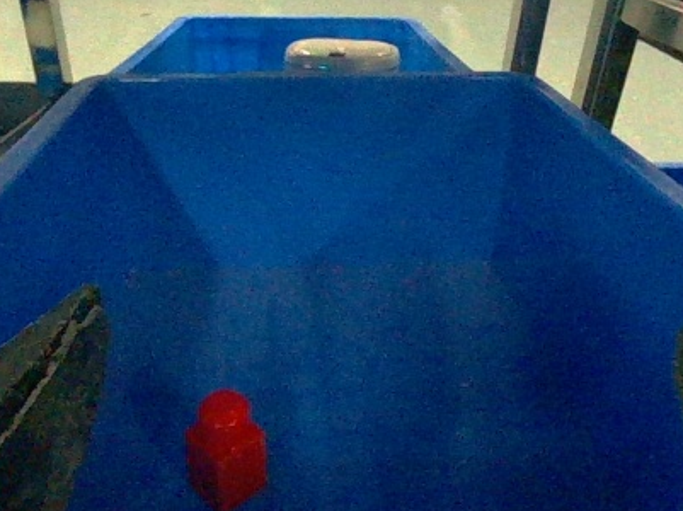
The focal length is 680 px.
### Find the gripper displacement, left-right and up-down in the camera view, that aligns it with the red block at pixel x=229, y=450.
(A) 63 mm right / 229 mm down (B) 63 mm right / 229 mm up (C) 63 mm left / 229 mm down (D) 63 mm left / 229 mm up
(C) 63 mm left / 229 mm down

### How far forward, along the gripper's axis, is the red block at pixel x=229, y=450 from the tips of the jaws?
(A) 144 mm (B) 67 mm (C) 309 mm (D) 666 mm
(A) 144 mm

